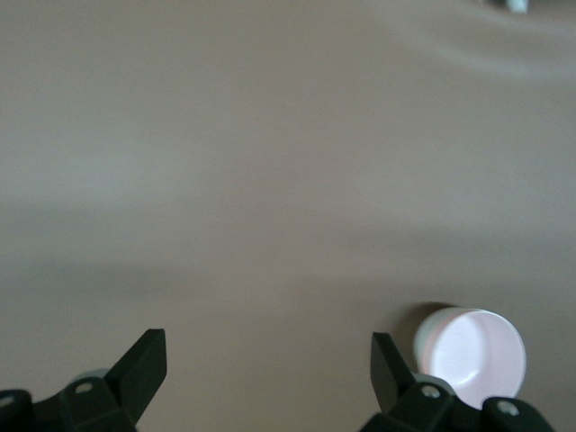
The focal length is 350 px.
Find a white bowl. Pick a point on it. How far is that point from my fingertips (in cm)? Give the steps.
Where the fingertips would meet: pixel (268, 351), depth ≈ 16.4 cm
White bowl: pixel (471, 348), depth ≈ 41.6 cm
Ahead = object depth − fingertip depth = 41.6 − 16.4 = 25.2 cm
Right of the fingertips ≈ 22.7 cm
Down from the fingertips ≈ 9.3 cm
Straight-line distance = √(ahead² + right² + down²) = √(25.2² + 22.7² + 9.3²) = 35.2 cm
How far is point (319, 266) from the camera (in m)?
0.425
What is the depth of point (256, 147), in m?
0.417
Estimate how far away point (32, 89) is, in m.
0.400
